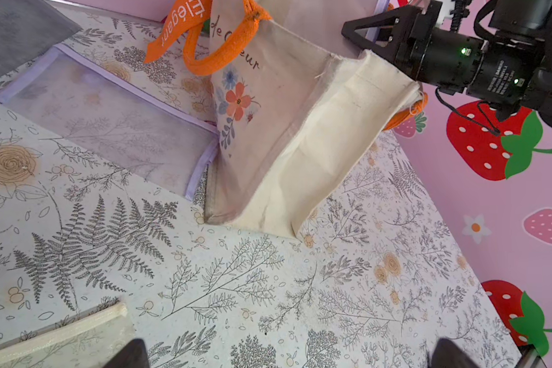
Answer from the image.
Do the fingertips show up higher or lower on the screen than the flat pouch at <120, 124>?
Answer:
lower
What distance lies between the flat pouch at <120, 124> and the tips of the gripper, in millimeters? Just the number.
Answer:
403
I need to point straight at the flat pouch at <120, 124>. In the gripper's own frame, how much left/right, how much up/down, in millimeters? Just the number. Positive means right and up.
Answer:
-221, -59
